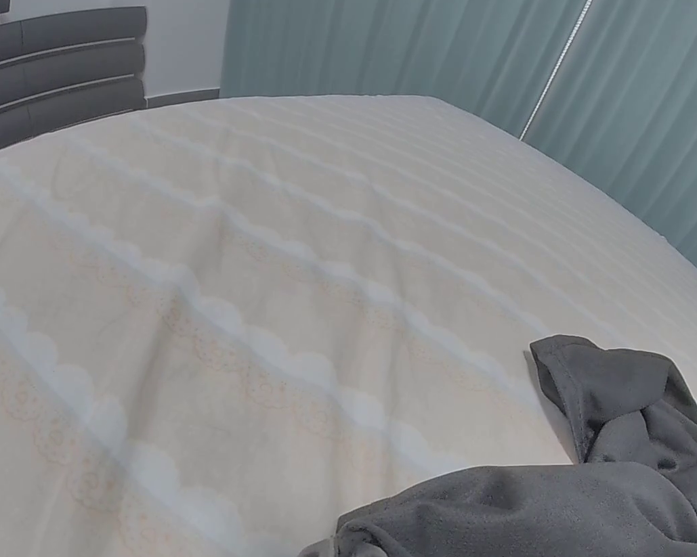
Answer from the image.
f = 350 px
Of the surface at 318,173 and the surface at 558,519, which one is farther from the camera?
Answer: surface at 318,173
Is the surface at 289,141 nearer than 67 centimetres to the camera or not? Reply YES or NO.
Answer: YES
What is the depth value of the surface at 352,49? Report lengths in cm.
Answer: 154.9
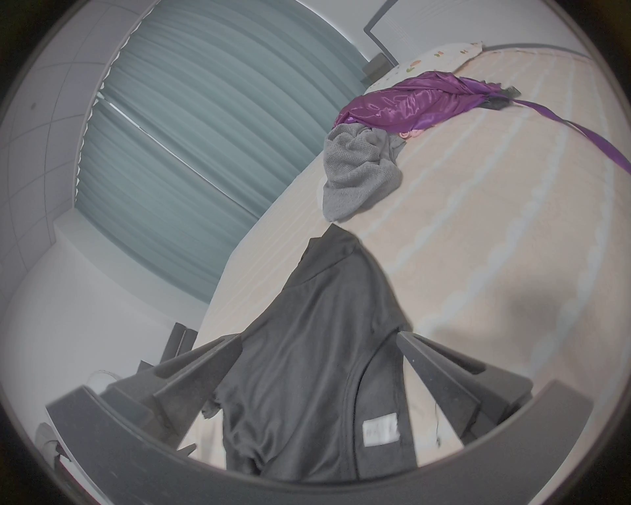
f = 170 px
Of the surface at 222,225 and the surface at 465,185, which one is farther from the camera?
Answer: surface at 222,225
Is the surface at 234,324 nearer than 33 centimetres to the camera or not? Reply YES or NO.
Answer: NO
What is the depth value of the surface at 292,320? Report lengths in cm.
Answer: 24.2
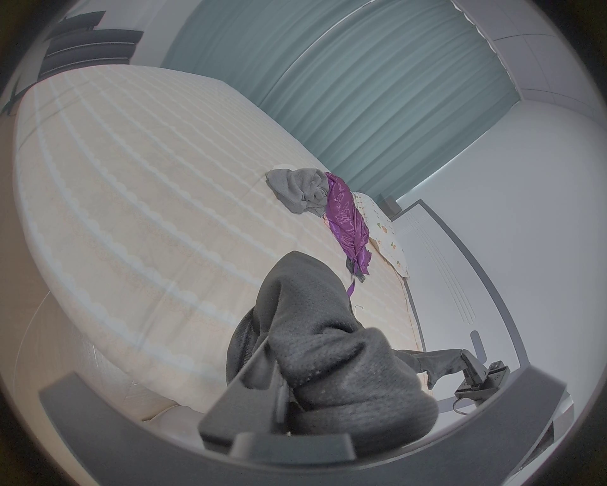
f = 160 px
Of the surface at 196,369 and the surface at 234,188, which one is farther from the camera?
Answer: surface at 234,188
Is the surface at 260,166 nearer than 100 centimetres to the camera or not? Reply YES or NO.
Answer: YES
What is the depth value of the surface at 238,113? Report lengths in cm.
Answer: 67.4
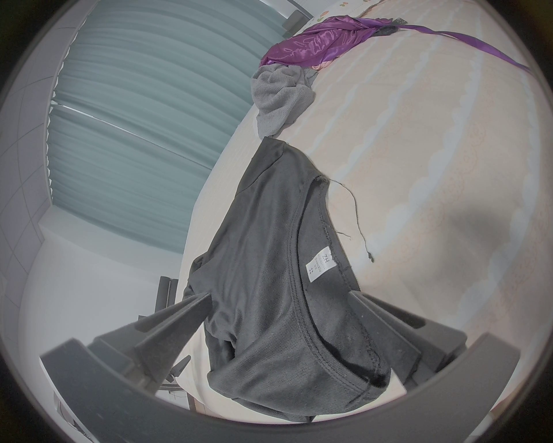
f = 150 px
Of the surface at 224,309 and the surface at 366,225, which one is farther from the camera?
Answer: surface at 224,309
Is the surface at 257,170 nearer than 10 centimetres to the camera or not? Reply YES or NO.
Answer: NO
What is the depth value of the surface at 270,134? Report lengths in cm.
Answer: 30.1
